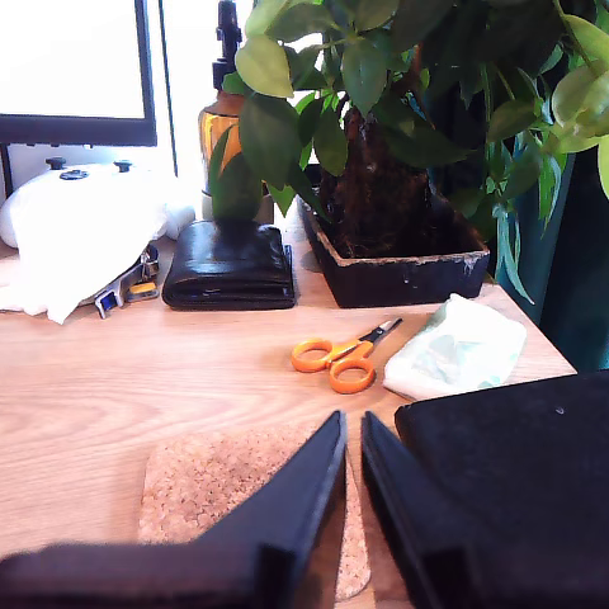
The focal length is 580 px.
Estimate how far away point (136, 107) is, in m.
0.372
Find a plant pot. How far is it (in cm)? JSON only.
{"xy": [415, 279], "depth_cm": 42.1}
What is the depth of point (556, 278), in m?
0.614
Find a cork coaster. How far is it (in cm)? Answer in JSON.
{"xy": [201, 475], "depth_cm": 27.5}
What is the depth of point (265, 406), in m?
0.327
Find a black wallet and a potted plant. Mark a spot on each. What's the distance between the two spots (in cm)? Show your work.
Black wallet: at (231, 265), depth: about 42.1 cm
Potted plant: at (536, 70), depth: about 36.9 cm
Offset in the image plane: about 23.7 cm
Depth offset = 42.1 - 36.9 = 5.2 cm
Total distance = sqrt(offset in the image plane^2 + depth offset^2) = sqrt(23.7^2 + 5.2^2) = 24.3 cm
